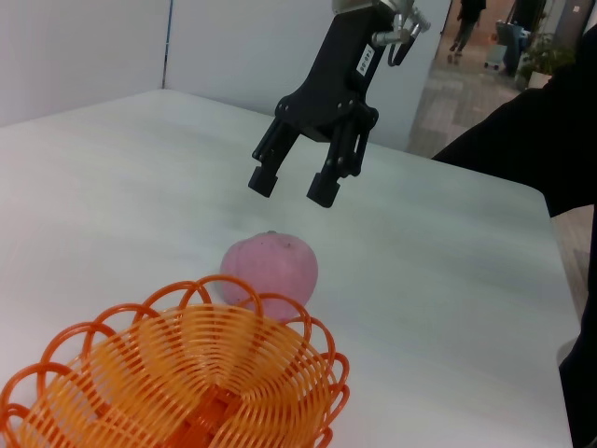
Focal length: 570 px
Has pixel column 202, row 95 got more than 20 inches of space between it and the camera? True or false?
True.
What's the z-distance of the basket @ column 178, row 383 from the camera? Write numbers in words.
Twelve inches.
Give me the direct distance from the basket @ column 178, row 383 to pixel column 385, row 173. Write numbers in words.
Nineteen inches.
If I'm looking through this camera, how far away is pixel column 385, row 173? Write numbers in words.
Twenty-eight inches.
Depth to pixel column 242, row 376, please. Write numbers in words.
Twelve inches.
